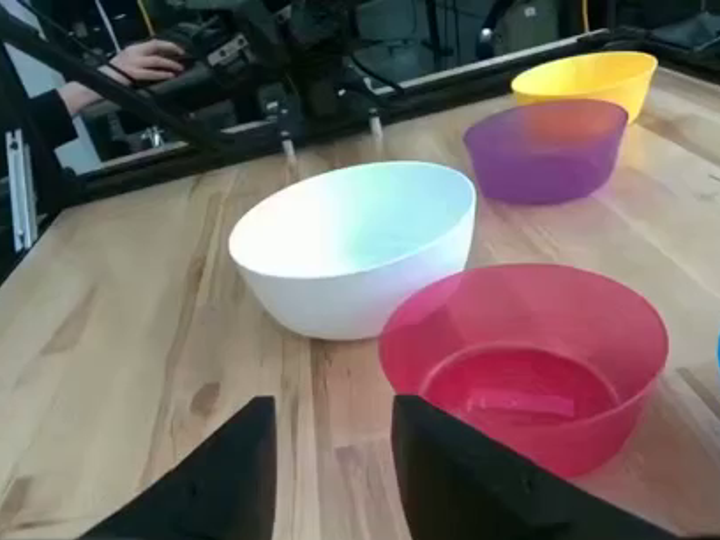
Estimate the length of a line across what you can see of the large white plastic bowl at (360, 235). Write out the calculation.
Real span: about 15.1 cm
Edge pixels: (265, 306), (457, 171)
Span in pixels = sqrt((457 - 265)^2 + (306 - 171)^2) = 235 px
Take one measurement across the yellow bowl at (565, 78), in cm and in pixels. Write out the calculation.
Real span: about 10.4 cm
Edge pixels: (530, 70), (647, 88)
Span in pixels = sqrt((647 - 530)^2 + (88 - 70)^2) = 118 px
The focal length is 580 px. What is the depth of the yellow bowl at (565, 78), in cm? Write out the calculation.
Distance from the camera = focal length * real span / span in pixels = 580 * 10.4 / 118 = 51.1 cm
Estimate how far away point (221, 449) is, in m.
0.08
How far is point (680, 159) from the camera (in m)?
0.44
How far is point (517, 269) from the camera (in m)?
0.29
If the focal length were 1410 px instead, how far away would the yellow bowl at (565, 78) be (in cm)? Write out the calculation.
Distance from the camera = focal length * real span / span in pixels = 1410 * 10.4 / 118 = 124.3 cm
